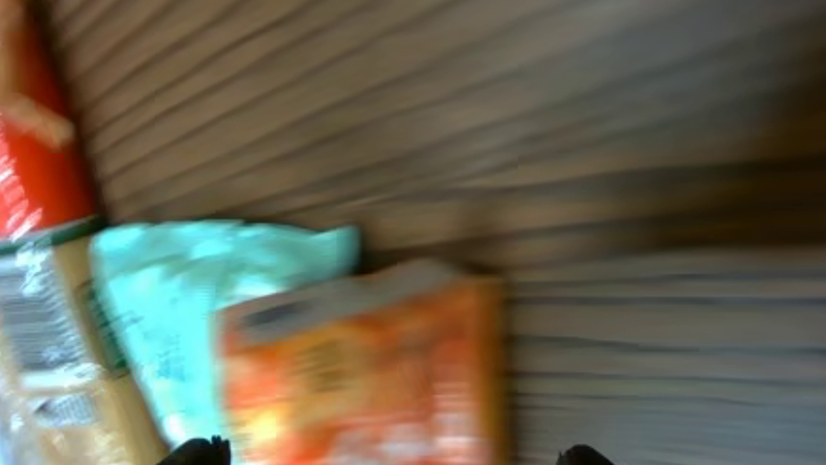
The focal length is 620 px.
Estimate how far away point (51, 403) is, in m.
0.197
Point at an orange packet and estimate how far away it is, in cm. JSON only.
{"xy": [361, 354], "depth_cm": 11.5}
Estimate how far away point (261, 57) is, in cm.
14.9
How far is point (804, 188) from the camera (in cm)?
10.4
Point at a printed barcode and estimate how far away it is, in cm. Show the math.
Position in the image: (33, 307)
Endpoints: (16, 266), (54, 369)
Apparent size = sqrt((54 - 16)**2 + (369 - 266)**2) = 110 px
Real size ~ 3.4 cm
Distance = focal length * real size / apparent size = 620 * 3.4 / 110 = 19.2 cm
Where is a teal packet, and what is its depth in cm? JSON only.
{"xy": [176, 271], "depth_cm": 15.9}
